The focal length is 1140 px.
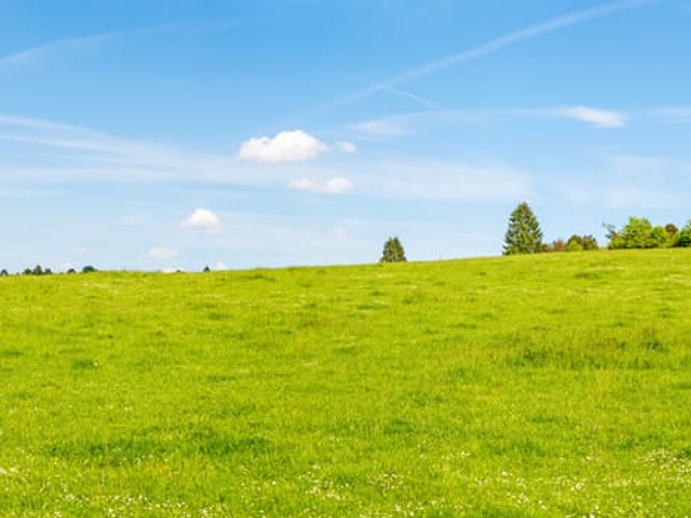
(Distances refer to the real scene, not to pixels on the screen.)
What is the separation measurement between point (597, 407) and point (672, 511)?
29.0 feet

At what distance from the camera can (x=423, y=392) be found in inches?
1039

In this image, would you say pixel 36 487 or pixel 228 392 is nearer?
pixel 36 487

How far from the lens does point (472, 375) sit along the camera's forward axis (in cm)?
2949

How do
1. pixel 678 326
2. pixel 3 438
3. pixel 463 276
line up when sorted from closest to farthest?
pixel 3 438, pixel 678 326, pixel 463 276

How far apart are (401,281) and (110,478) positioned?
38984mm

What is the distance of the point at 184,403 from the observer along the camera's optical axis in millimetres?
24763

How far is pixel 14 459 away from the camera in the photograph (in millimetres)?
18471

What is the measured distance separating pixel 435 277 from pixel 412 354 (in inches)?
948

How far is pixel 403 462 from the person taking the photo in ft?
62.1

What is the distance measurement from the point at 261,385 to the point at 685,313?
22.8m

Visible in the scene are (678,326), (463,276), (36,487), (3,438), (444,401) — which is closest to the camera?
(36,487)

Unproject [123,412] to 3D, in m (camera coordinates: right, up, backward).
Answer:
(-4.67, -3.21, -23.44)

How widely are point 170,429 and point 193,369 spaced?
8672 mm

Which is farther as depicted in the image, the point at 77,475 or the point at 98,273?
the point at 98,273

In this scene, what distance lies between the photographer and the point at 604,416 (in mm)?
23893

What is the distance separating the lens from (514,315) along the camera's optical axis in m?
42.7

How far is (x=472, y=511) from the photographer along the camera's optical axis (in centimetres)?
1584

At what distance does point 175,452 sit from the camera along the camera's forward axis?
19.4 m

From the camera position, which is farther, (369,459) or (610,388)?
(610,388)

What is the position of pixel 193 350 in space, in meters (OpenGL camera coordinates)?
(-4.64, -2.74, -33.98)

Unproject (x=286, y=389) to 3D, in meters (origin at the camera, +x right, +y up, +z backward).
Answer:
(-1.45, -3.07, -26.82)

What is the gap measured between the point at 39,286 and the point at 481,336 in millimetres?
24325
